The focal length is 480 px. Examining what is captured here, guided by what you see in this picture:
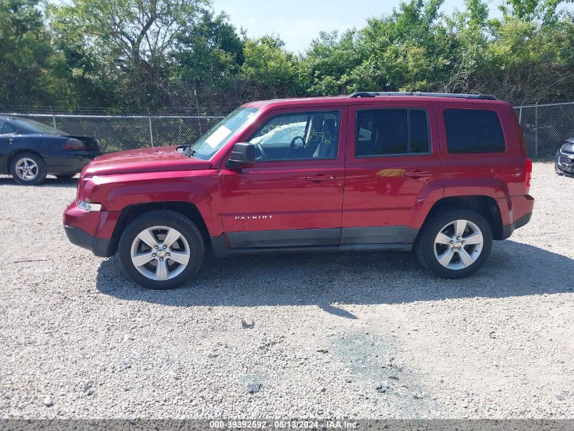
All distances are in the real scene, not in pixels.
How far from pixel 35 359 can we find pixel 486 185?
4403mm

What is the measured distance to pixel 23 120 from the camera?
10887mm

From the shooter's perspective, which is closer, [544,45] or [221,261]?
[221,261]

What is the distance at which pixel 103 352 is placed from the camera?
3.57 metres

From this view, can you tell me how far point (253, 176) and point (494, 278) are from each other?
2841 mm

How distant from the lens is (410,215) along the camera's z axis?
4.92m

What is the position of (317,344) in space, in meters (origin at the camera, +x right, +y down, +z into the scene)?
(0.24, 1.01, 3.73)

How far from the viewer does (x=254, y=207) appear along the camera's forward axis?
4.70 meters

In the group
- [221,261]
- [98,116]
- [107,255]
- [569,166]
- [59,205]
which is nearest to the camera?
[107,255]

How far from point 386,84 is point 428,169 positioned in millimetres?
10947

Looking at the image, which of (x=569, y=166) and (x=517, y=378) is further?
(x=569, y=166)

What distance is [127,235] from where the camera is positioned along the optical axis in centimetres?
459

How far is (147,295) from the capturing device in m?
4.60

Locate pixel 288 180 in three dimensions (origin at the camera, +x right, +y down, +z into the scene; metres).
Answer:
(0.02, -0.34, 4.68)

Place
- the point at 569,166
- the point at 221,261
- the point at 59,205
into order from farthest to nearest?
the point at 569,166 > the point at 59,205 > the point at 221,261

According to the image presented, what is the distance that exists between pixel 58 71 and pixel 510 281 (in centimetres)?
1557

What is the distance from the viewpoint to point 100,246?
4.65m

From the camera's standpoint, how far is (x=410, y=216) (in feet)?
16.2

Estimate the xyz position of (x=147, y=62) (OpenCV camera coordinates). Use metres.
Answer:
(-4.63, -5.08, 15.87)

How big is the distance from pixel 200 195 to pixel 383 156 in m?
1.89

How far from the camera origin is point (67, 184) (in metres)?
10.9

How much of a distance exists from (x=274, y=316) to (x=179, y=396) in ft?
4.29

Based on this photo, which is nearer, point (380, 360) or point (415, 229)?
point (380, 360)
